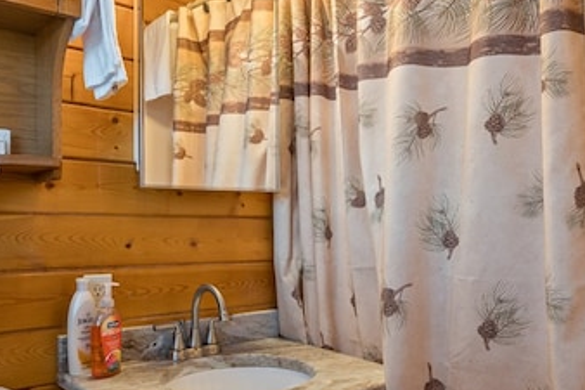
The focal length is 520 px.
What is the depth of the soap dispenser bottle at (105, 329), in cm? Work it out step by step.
Edges: (105, 282), (105, 378)
True size: about 22.0 cm
Size in pixels = 378 - 282 = 96 px
Distance = focal length * true size / size in pixels = 520 * 22.0 / 96 = 119.2 cm
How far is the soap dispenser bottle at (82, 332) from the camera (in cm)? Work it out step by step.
Edges: (84, 276), (75, 376)
True size: about 23.2 cm
Size in pixels = sqrt((84 - 75)^2 + (376 - 276)^2) = 100 px
Distance = focal length * true size / size in pixels = 520 * 23.2 / 100 = 120.6 cm
